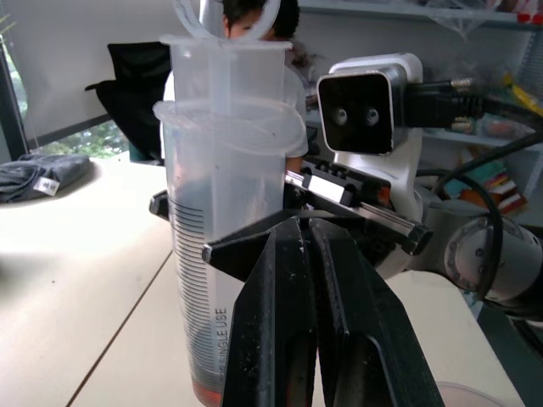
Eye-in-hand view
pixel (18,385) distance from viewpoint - 10.8 inches
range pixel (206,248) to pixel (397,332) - 2.7 inches
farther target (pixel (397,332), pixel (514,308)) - pixel (514,308)
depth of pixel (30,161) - 23.5 inches
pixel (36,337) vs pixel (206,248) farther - pixel (36,337)
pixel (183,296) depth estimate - 5.8 inches
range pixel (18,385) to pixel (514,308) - 15.8 inches
